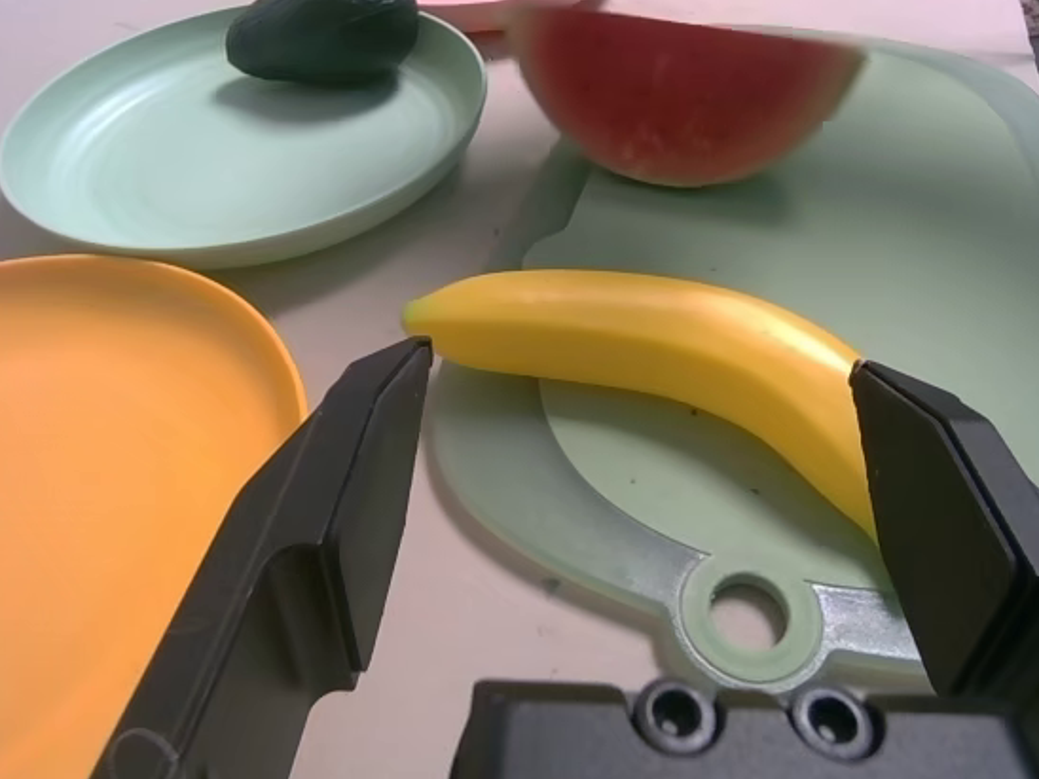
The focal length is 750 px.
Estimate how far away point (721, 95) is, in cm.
25.9
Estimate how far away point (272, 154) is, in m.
0.33
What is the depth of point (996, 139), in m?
0.33
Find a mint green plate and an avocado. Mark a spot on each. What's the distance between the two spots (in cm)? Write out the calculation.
Mint green plate: pixel (156, 152), depth ≈ 33.1 cm
Avocado: pixel (338, 21), depth ≈ 33.6 cm
Offset in the image plane ≈ 10.0 cm
Depth offset = 33.6 - 33.1 = 0.5 cm
Distance = sqrt(offset in the image plane^2 + depth offset^2) = sqrt(10.0^2 + 0.5^2) = 10.0 cm
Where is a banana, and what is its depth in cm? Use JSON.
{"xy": [721, 351], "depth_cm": 21.0}
